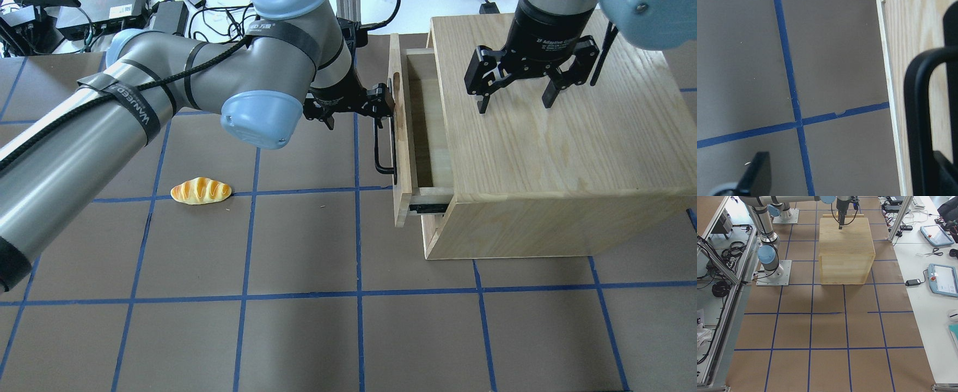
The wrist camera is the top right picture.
left or right to line up w/ the handle seen at column 920, row 148? Answer in JSON.
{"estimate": "right"}
